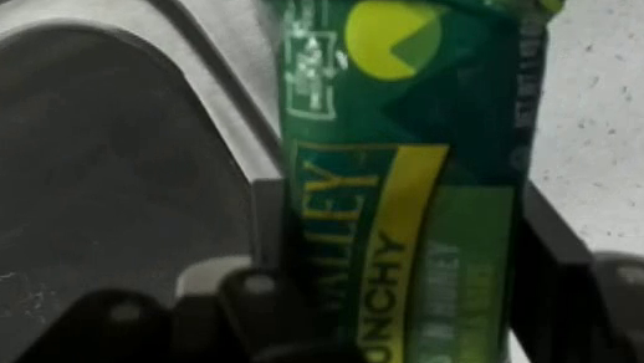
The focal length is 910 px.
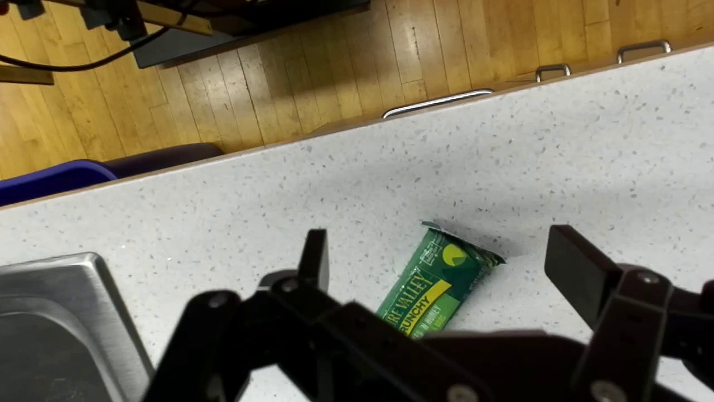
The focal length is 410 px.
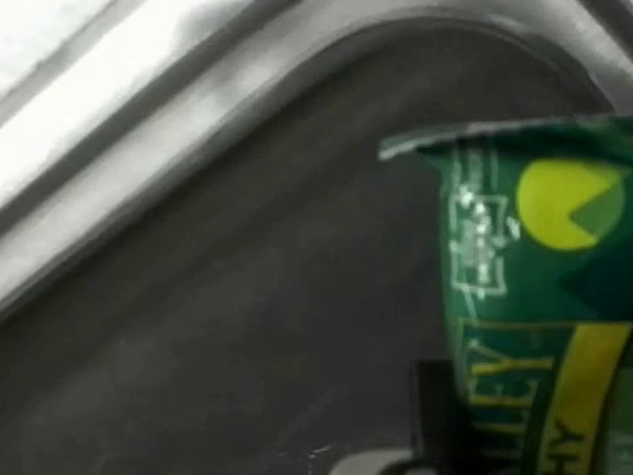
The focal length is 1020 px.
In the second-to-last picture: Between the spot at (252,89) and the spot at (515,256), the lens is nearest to the spot at (515,256).
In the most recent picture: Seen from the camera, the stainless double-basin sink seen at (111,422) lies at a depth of 447 millimetres.
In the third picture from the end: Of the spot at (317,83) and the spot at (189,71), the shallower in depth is the spot at (317,83).
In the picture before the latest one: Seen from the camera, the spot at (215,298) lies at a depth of 108 millimetres.
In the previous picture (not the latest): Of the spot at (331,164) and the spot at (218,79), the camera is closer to the spot at (331,164).
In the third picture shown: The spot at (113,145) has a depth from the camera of 269 millimetres.
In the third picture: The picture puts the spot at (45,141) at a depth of 268 millimetres.
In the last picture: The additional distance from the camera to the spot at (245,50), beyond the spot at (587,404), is 119 millimetres.
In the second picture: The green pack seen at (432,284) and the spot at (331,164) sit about 99 millimetres from each other.
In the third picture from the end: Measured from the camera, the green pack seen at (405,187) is 144 millimetres away.
